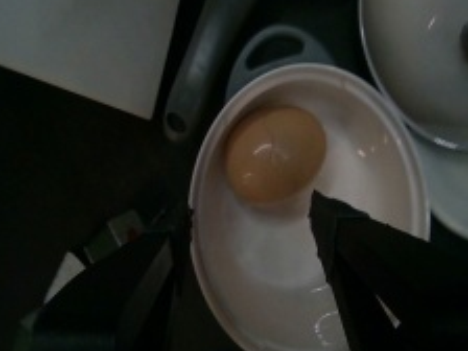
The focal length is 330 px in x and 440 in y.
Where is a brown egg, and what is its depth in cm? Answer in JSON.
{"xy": [272, 153], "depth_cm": 18.0}
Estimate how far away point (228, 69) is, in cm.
20.5
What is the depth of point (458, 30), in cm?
13.7
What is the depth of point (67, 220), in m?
0.235
